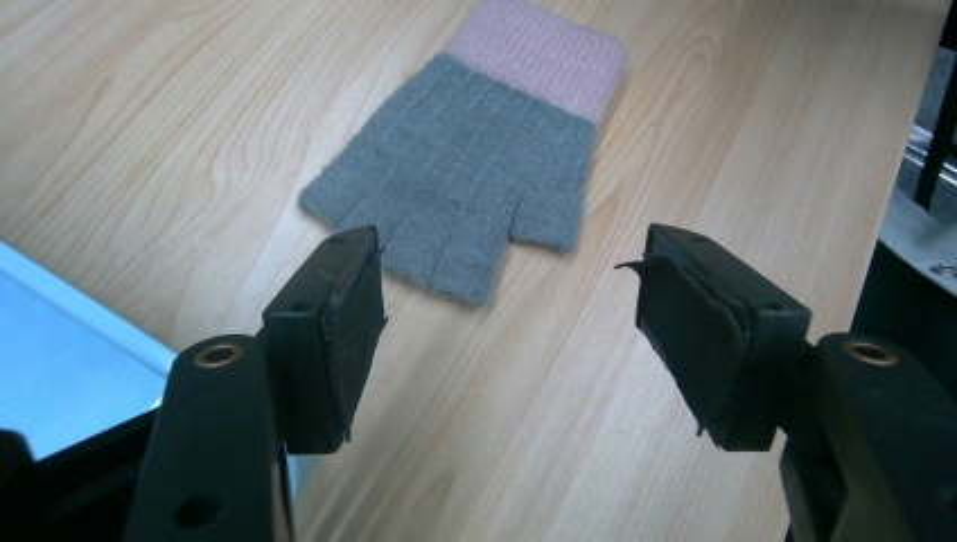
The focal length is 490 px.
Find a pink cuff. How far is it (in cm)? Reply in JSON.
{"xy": [547, 55], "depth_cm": 23.5}
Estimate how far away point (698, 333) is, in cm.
8.6
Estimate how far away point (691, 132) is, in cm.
24.9
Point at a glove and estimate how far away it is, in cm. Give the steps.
Position in the image: (459, 170)
Edge pixels: (411, 79), (576, 230)
Span in pixels = √((576 − 411)² + (230 − 79)²) = 224 px
Real span ≈ 10.5 cm
Distance from the camera = focal length × real span / span in pixels = 490 × 10.5 / 224 = 23.0 cm
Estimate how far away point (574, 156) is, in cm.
22.6
